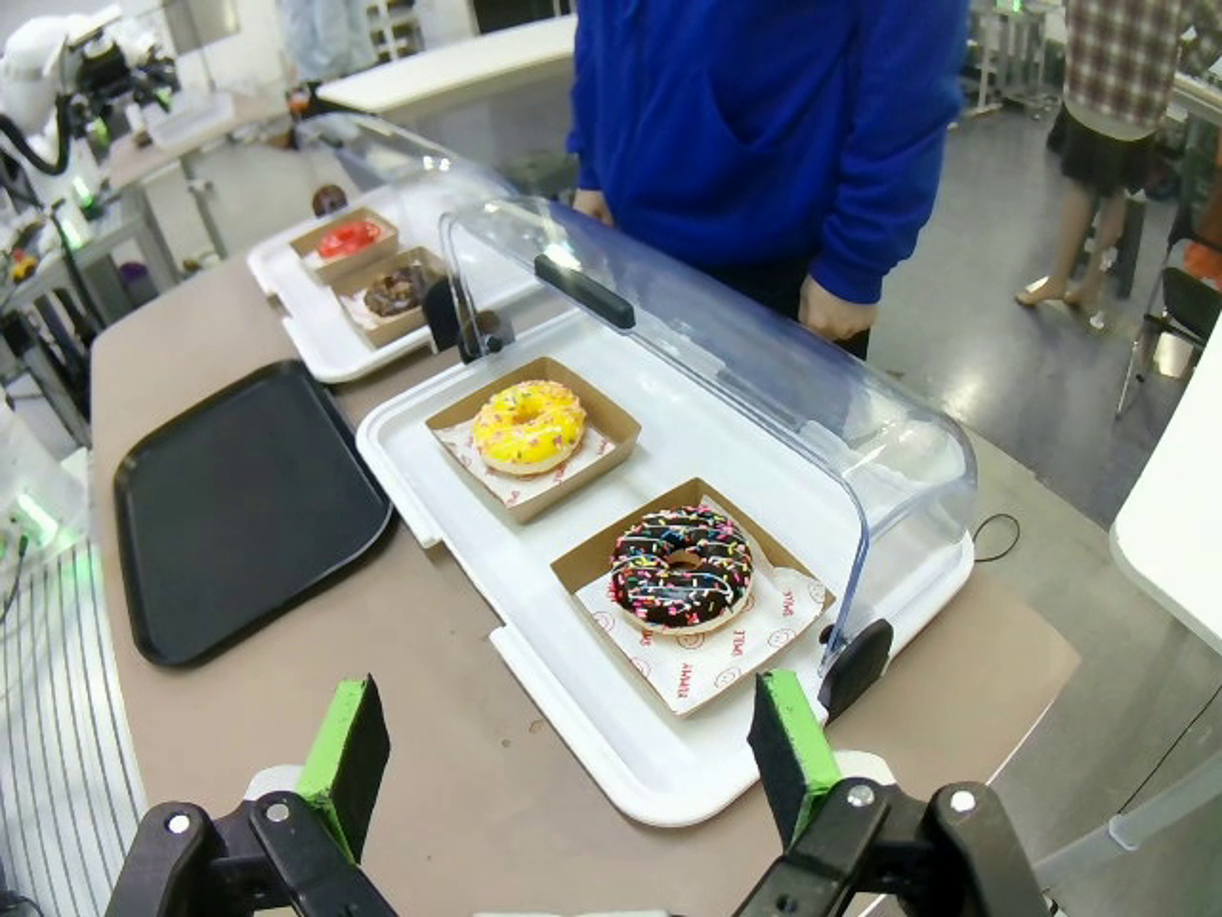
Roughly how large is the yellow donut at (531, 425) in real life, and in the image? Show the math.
Physical size: about 9.0 cm
Endpoints: (479, 452), (578, 403)
Size in the image = sqrt((578 - 479)^2 + (452 - 403)^2) = 110 px
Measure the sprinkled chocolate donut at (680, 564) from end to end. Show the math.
Physical size: about 8.9 cm
Endpoints: (613, 569), (751, 569)
Size in the image = 751 - 613 = 138 px
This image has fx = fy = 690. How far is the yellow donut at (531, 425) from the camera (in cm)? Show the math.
Depth = focal length * physical size / size in the image = 690 * 9.0 / 110 = 56.5 cm
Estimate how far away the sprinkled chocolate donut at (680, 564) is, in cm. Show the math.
Depth = focal length * physical size / size in the image = 690 * 8.9 / 138 = 44.5 cm
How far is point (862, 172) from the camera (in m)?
0.589
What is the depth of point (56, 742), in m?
0.533
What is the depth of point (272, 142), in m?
3.949
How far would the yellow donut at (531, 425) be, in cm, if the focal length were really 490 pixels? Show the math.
Depth = focal length * physical size / size in the image = 490 * 9.0 / 110 = 40.1 cm
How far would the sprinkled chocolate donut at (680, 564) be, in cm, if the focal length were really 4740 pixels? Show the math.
Depth = focal length * physical size / size in the image = 4740 * 8.9 / 138 = 305.7 cm
